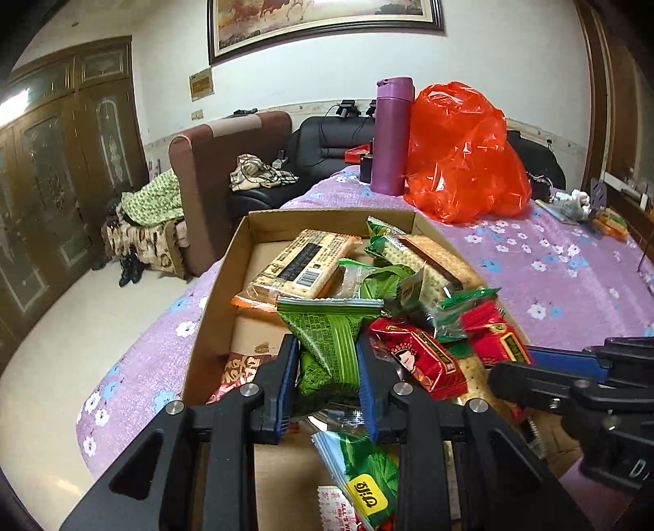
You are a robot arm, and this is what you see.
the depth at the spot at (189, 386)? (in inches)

4.3 inches

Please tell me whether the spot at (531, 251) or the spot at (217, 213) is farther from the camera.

The spot at (217, 213)

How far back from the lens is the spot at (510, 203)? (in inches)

13.2 inches

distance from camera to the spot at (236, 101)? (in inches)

66.5 inches

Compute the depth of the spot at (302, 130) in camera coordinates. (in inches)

59.6 inches

